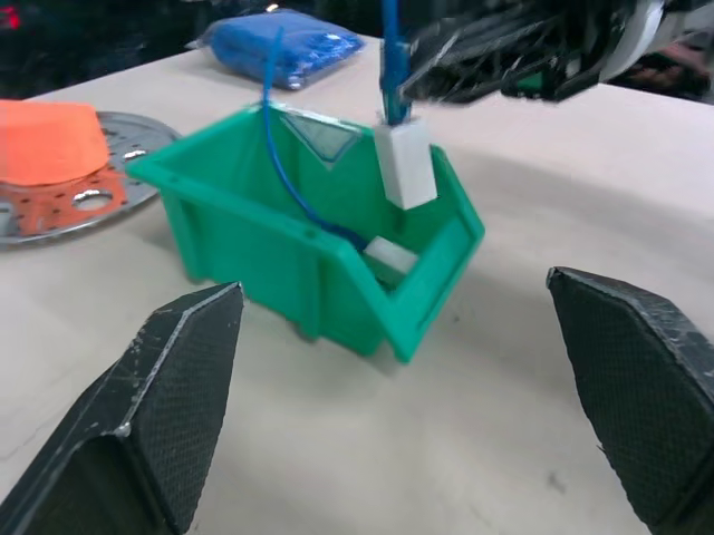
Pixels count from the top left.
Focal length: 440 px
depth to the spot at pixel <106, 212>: 31.9 cm
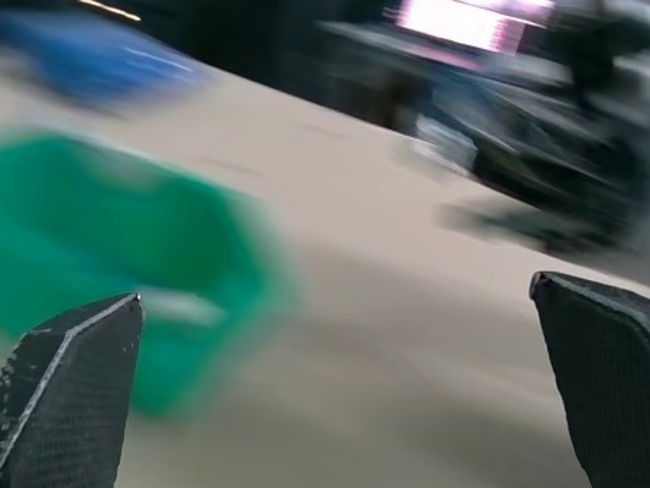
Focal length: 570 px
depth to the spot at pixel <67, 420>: 6.6 cm
